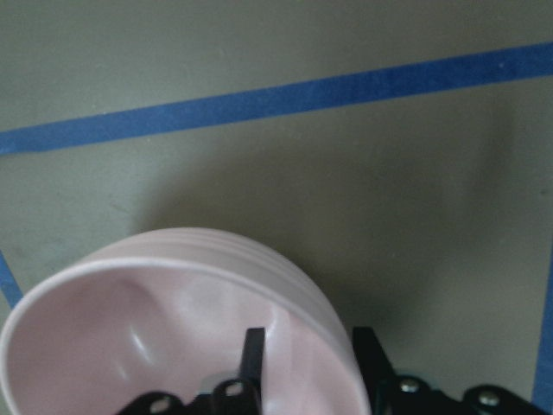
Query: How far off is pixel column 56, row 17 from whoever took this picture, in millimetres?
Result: 131 millimetres.
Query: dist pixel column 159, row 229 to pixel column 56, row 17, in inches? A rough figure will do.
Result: 3 inches.
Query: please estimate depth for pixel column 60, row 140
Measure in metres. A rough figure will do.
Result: 0.15 metres.
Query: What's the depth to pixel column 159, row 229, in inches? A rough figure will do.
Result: 6 inches.
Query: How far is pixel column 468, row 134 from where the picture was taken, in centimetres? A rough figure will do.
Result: 13 centimetres.
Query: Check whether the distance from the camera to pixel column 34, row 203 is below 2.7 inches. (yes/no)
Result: No.
